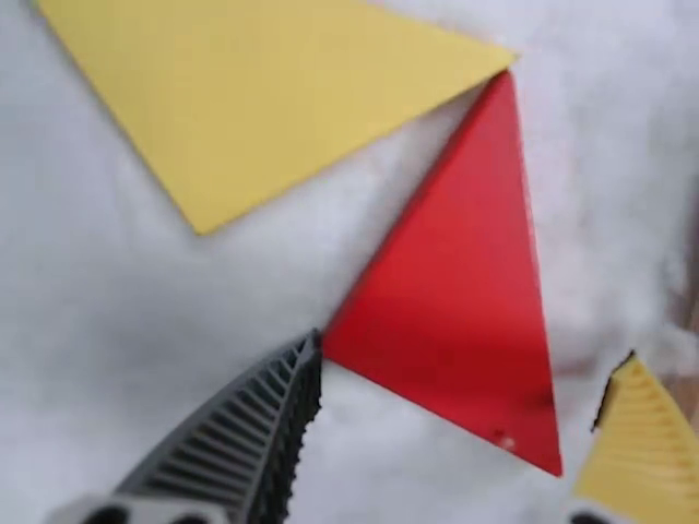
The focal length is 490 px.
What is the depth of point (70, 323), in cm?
11.6
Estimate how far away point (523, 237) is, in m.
0.102
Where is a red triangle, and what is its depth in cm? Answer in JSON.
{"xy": [440, 321], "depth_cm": 10.9}
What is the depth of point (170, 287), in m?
0.112
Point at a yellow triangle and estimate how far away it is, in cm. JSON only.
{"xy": [236, 97], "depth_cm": 9.0}
